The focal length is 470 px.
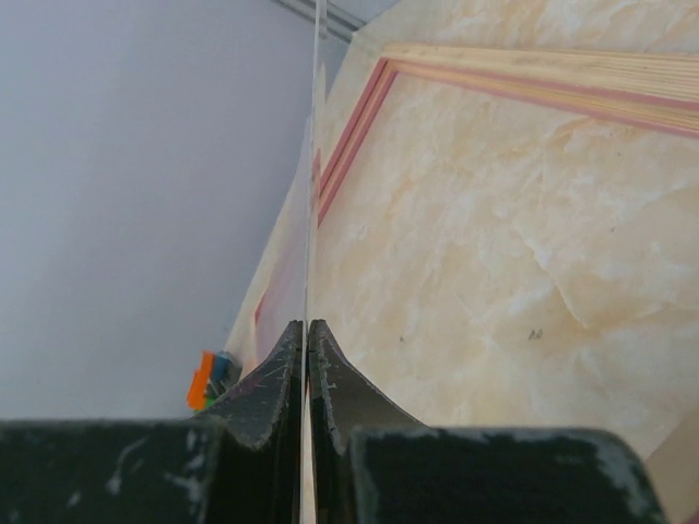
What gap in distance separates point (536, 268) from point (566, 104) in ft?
0.274

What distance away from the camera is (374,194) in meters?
0.404

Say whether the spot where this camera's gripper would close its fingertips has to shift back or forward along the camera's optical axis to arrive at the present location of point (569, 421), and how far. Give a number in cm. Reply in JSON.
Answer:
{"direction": "forward", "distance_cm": 2.2}

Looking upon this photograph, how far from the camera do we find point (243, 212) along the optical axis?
0.741 metres

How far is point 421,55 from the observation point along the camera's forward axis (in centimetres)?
41.0

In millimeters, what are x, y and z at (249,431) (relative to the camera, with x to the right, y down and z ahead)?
(-15, 25, 67)

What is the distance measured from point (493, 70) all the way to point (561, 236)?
0.140 meters

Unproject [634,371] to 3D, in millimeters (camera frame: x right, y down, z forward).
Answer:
(92, 36, 157)

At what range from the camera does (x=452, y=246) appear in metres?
0.274

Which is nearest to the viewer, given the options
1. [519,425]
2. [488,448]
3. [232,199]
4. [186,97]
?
[488,448]

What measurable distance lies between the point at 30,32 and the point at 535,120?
67.4 centimetres

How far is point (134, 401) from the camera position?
0.756 meters

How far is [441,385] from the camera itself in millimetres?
238

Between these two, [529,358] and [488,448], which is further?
[529,358]

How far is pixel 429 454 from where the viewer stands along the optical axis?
0.032m

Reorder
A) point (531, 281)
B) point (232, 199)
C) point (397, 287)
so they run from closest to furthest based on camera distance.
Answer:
point (531, 281) < point (397, 287) < point (232, 199)

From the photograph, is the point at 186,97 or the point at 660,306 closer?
the point at 660,306

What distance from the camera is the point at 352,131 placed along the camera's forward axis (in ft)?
1.639

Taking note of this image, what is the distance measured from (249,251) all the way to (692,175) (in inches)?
25.82

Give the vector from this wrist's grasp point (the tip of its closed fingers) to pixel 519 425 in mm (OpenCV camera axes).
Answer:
(80, 43, 41)

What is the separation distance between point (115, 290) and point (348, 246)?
470mm

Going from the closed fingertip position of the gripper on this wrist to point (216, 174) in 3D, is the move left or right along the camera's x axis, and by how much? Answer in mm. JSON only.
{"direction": "left", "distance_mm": 192}

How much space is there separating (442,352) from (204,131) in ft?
1.891

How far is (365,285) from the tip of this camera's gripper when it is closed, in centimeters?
20.9

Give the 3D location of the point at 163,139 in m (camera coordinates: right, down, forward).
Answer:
(-0.276, -0.182, 0.683)

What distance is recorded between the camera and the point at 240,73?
0.696m

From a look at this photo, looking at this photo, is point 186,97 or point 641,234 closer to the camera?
point 641,234
